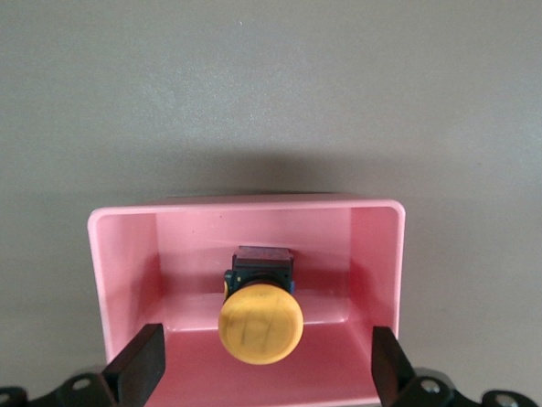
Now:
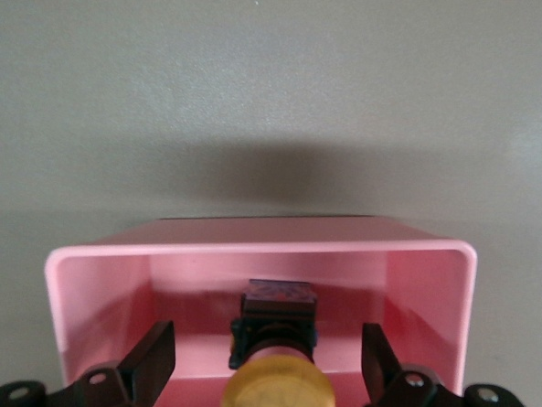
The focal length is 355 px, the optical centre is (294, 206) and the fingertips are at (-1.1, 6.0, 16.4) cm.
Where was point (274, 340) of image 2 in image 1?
[258, 280]
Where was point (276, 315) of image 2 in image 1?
[260, 268]
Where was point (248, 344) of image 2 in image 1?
[238, 287]
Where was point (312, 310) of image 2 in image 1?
[288, 265]
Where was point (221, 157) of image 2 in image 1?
[214, 148]
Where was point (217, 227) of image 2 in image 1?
[213, 198]
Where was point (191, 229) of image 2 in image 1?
[192, 201]
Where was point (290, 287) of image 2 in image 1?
[272, 251]
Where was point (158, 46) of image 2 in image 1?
[162, 57]
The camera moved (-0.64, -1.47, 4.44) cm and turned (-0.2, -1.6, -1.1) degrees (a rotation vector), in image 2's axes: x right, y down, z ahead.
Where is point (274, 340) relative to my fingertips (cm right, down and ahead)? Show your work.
Match in image 1: (258, 280)
Lens distortion: small
With the camera's turn undone = (258, 280) rotated by (0.2, 1.6, 1.1) degrees = (267, 278)
Disparity in y = 278 - 340 = -62 px
Pixels from centre = 278 - 206 = 72 px
Depth = (focal length * move down - pixels from centre * move ahead) / disparity = (355 * (-1.47) - 72 * 4.44) / (-62) = (-521.85 - 319.68) / (-62) = -841.53 / (-62) = 13.6 cm
Right of the camera = (x - centre x) * depth / focal length = (274 - 294) * 13.6 / 355 = -0.8 cm
Down from the camera = (y - centre y) * depth / focal length = (340 - 206) * 13.6 / 355 = 5.1 cm
Offset = (right, down, depth) - fingertips = (-0.8, 5.1, 13.6) - (-1.1, 6.0, 16.4) = (0.3, -0.9, -2.8) cm
Would the fingertips close on that exact spot? maybe
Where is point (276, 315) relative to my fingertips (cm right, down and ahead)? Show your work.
Match in image 1: (260, 268)
Lens distortion: small
With the camera's turn undone = (260, 268) rotated by (0.2, 1.6, 1.1) degrees = (269, 266)
Disparity in y = 266 - 315 = -49 px
Pixels from centre = 266 - 206 = 60 px
Depth = (focal length * move down - pixels from centre * move ahead) / disparity = (355 * (-1.47) - 60 * 4.44) / (-49) = (-521.85 - 266.4) / (-49) = -788.25 / (-49) = 16.1 cm
Right of the camera = (x - centre x) * depth / focal length = (276 - 294) * 16.1 / 355 = -0.8 cm
Down from the camera = (y - centre y) * depth / focal length = (315 - 206) * 16.1 / 355 = 4.9 cm
Offset = (right, down, depth) - fingertips = (-0.8, 4.9, 16.1) - (-1.1, 6.0, 16.4) = (0.3, -1.1, -0.3) cm
Would the fingertips close on that exact spot? maybe
